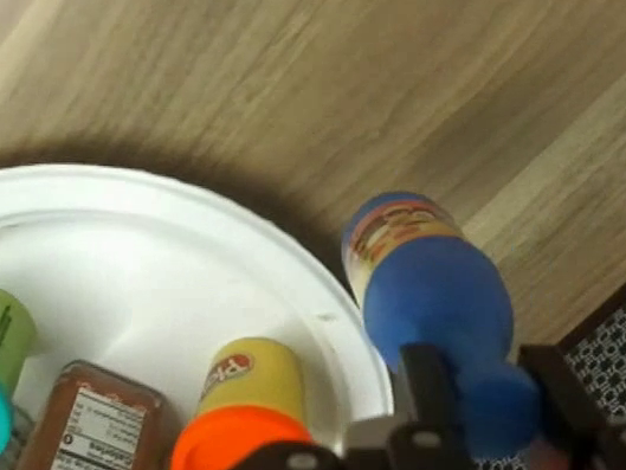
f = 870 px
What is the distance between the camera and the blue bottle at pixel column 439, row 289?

It's roughly 18.2 cm from the lens.

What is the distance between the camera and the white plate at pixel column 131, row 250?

It's roughly 31.4 cm from the lens.

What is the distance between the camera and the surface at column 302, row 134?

It's roughly 29.7 cm from the lens.

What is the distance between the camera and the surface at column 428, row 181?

It's roughly 30.4 cm from the lens.

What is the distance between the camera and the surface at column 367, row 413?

It's roughly 32.8 cm from the lens.

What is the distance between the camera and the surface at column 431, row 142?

It's roughly 29.8 cm from the lens.

